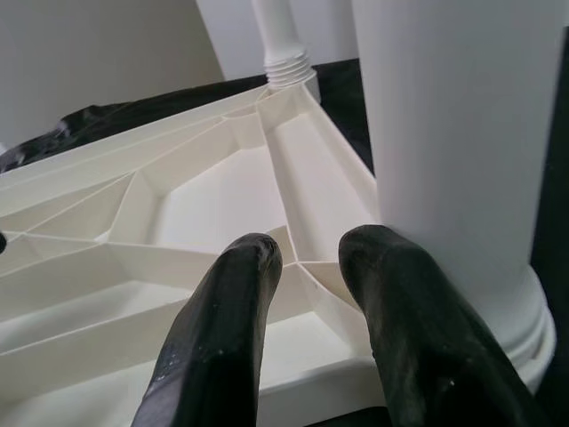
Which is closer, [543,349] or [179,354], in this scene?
[179,354]

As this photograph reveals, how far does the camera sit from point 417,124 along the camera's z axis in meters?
0.076

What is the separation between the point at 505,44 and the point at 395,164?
31 millimetres

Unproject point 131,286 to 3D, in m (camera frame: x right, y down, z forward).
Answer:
(-0.086, 0.043, 0.199)

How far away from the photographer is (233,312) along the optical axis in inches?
2.47

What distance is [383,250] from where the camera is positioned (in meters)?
0.077

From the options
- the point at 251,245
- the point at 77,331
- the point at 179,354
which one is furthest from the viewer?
the point at 77,331

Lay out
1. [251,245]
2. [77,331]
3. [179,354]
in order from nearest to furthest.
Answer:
1. [179,354]
2. [251,245]
3. [77,331]

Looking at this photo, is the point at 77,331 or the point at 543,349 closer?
the point at 543,349

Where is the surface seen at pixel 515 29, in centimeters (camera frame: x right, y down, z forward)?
(4.0, -3.1, 6.2)

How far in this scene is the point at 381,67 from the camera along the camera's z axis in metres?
0.077

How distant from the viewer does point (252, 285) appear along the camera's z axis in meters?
0.070

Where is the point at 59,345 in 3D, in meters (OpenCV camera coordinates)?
(-0.092, 0.055, 0.145)

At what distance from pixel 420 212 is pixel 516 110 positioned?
0.094 ft

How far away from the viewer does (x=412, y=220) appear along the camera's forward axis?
8.8cm

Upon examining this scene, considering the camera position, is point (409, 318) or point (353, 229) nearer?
point (409, 318)

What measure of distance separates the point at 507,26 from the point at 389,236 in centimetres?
4.5

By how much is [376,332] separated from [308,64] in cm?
34.1

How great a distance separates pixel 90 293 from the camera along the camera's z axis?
8.01 inches

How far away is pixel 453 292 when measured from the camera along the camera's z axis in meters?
0.065

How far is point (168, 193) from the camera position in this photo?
296mm

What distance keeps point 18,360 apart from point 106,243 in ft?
0.218
